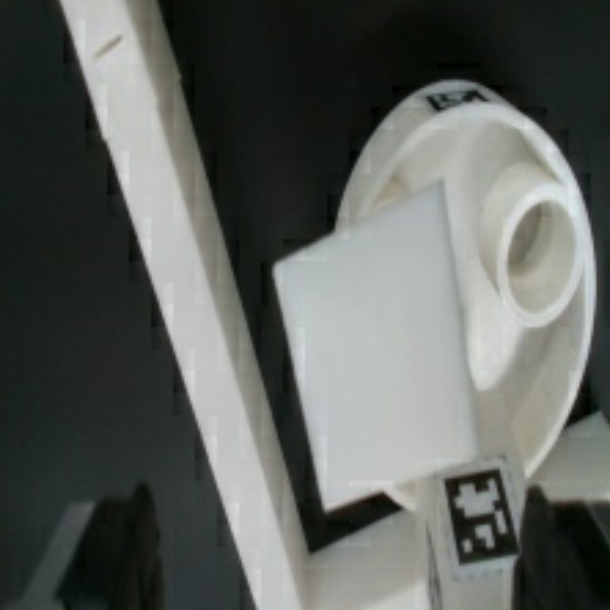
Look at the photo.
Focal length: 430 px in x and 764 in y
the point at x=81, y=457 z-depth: 9 in.
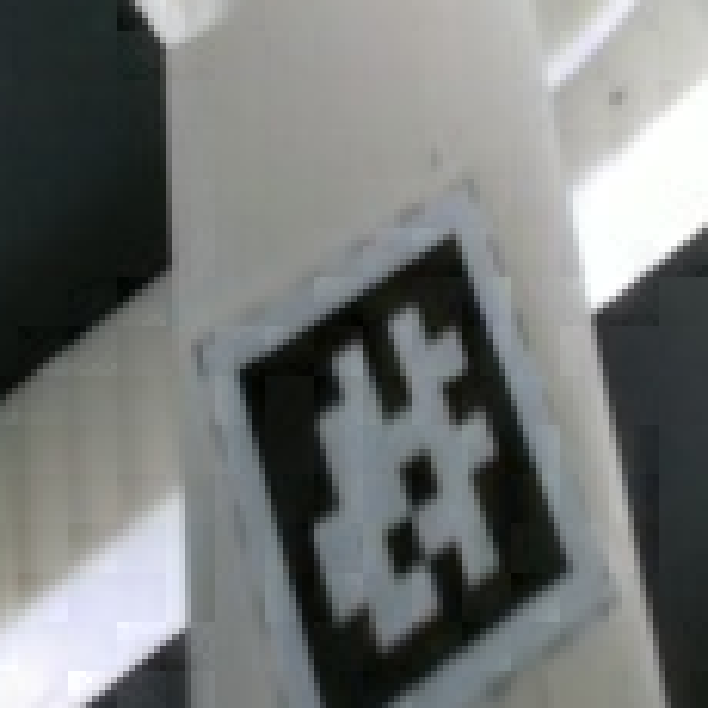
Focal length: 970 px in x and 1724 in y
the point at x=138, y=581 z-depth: 7 in.
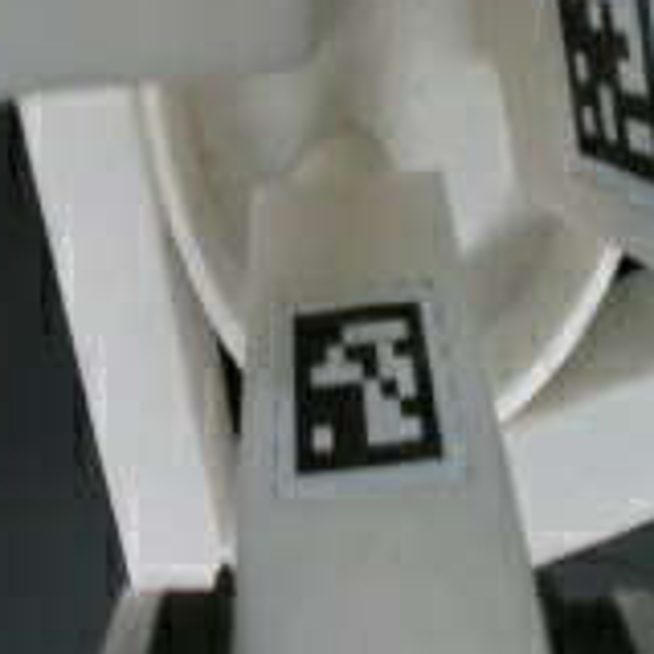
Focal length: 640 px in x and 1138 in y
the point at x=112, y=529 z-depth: 7 in.
